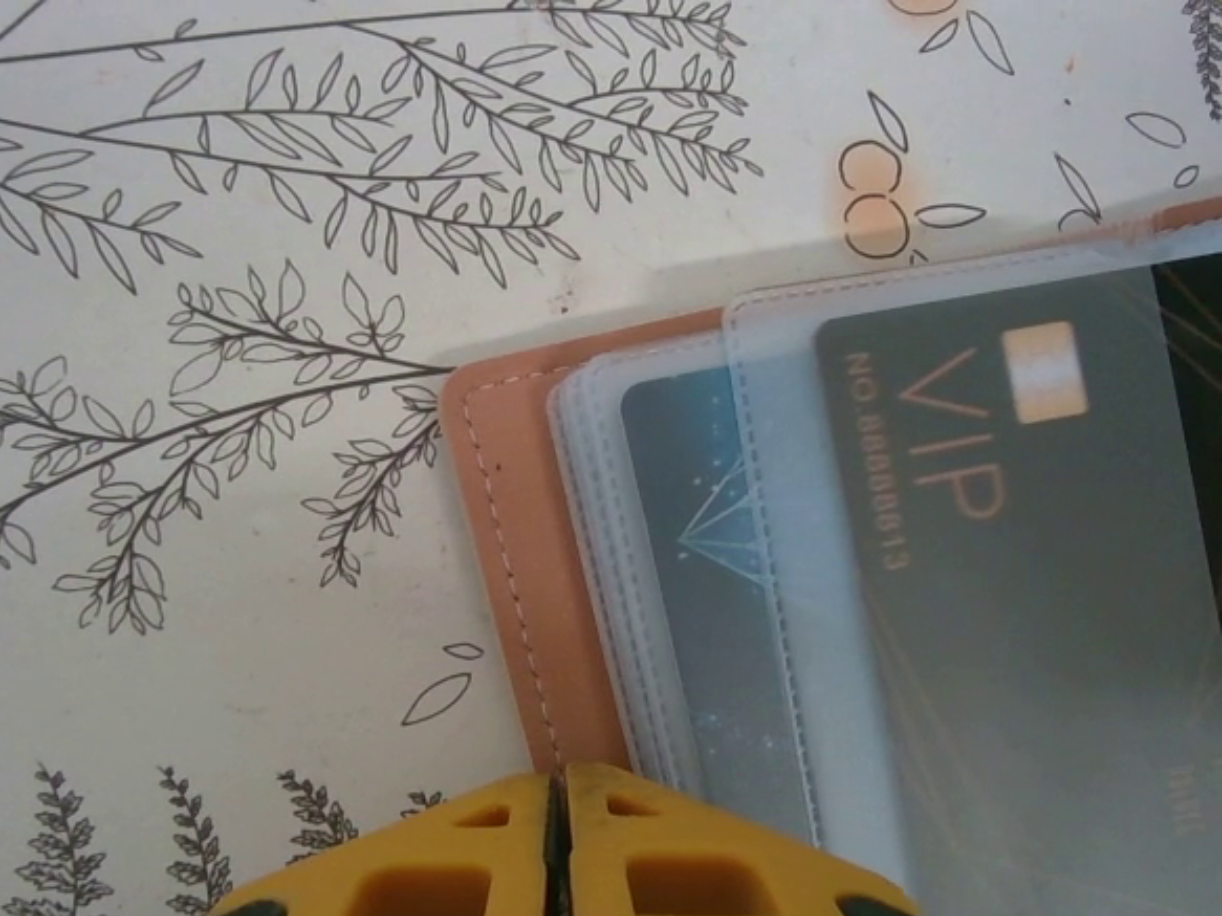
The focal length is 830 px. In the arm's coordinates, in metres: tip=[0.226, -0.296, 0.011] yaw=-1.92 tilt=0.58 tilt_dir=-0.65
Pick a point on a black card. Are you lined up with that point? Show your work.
Black card: at (1013, 631)
Where the gripper would land: (552, 800)
Error right in the image ≈ 0.053 m
Error up in the image ≈ 0.018 m
Image right, in the arm's axes = (cos(yaw), sin(yaw)) = (cos(-1.92), sin(-1.92)) = (-0.342, -0.940)
Image up, in the arm's axes = (-sin(yaw), cos(yaw)) = (0.940, -0.342)
Move = error right * image right + error up * image up = 0.053 * (-0.342, -0.940) + 0.018 * (0.940, -0.342) = (-0.001, -0.056) m
Goal = tip + move = (0.226, -0.296) + (-0.001, -0.056) = (0.225, -0.352) m
Length of the move = sqrt((-0.001)^2 + (-0.056)^2) = 0.056 m
Lined up (within 0.02 m)? 0.056 >= 0.02, so no
